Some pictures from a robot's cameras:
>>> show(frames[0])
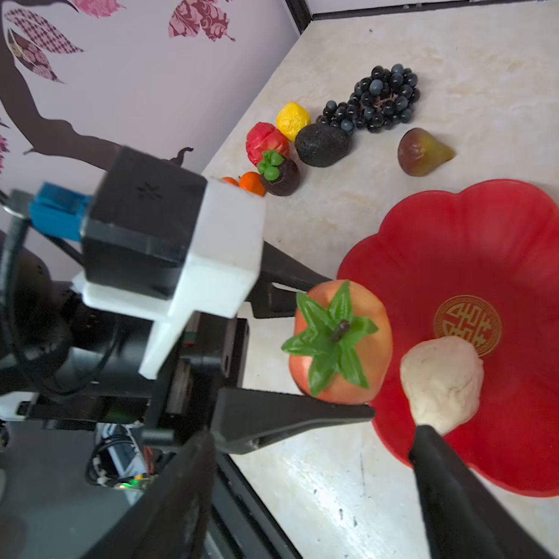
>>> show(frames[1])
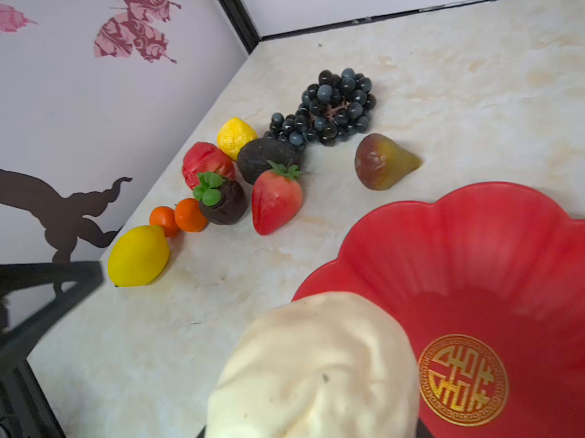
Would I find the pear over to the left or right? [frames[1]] right
